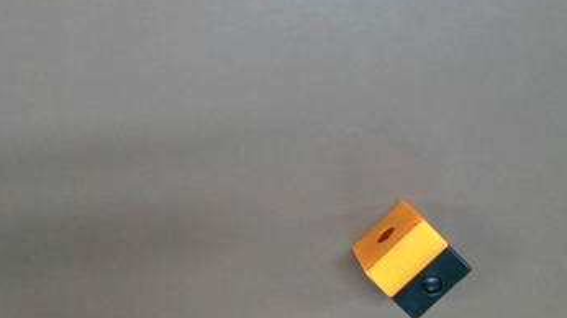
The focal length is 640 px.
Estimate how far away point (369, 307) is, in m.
0.649
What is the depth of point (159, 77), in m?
0.631
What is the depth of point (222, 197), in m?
0.643
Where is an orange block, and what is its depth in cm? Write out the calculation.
Position in the image: (403, 243)
Opposite edges: (369, 277), (425, 222)
Size in pixels = √((425 − 369)² + (277 − 222)²) = 78 px
Actual size ≈ 7.0 cm
Distance = focal length × actual size / size in pixels = 640 × 7.0 / 78 = 57.4 cm
